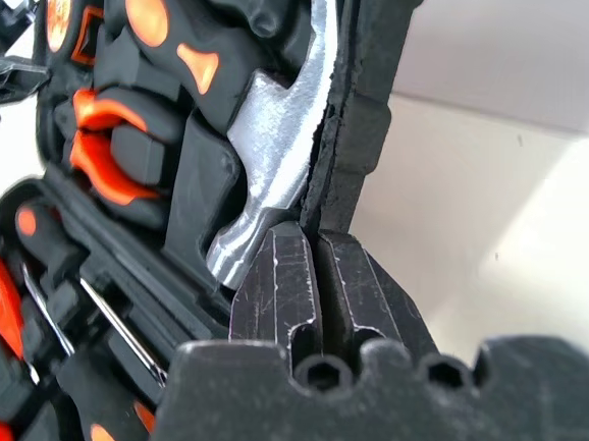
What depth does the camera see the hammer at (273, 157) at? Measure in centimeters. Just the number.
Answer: 10.2
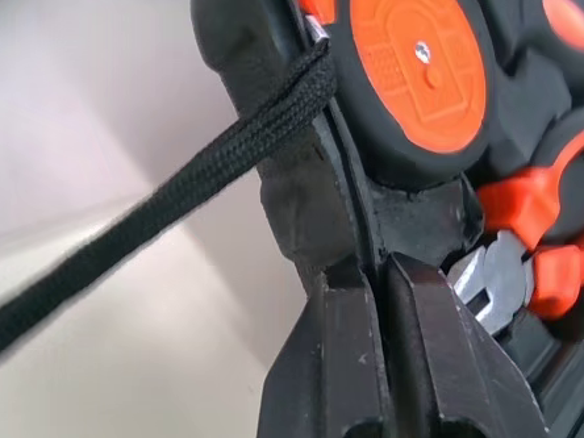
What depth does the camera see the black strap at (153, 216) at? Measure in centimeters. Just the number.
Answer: 8.0
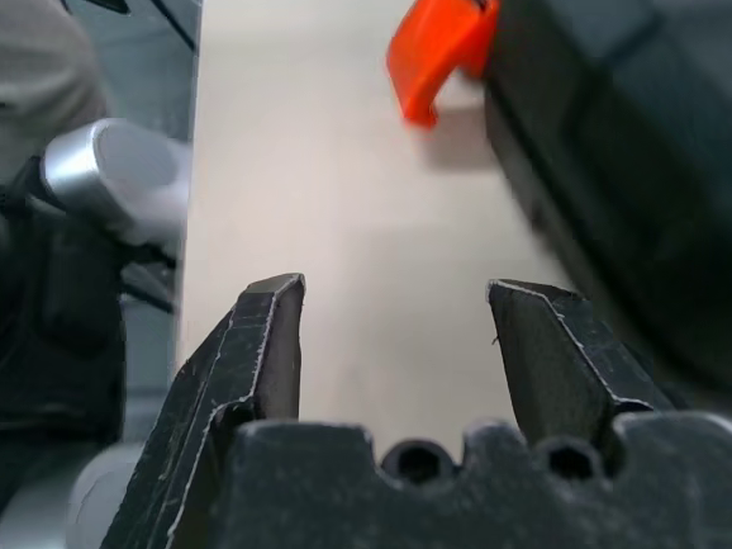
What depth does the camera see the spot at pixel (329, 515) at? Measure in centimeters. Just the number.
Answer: 5.1
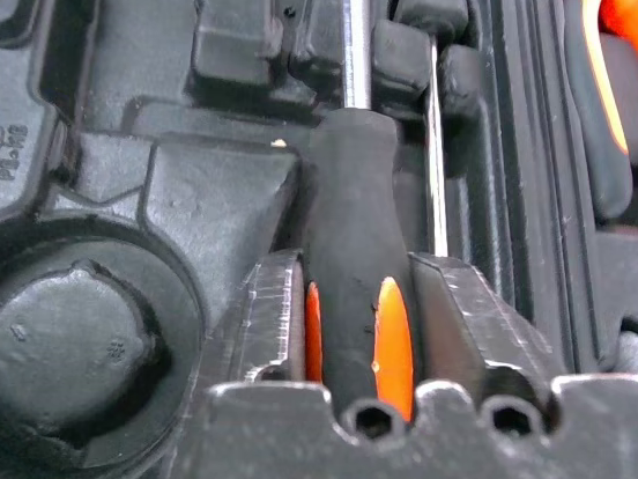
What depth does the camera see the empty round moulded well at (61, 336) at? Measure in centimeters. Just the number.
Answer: 9.1
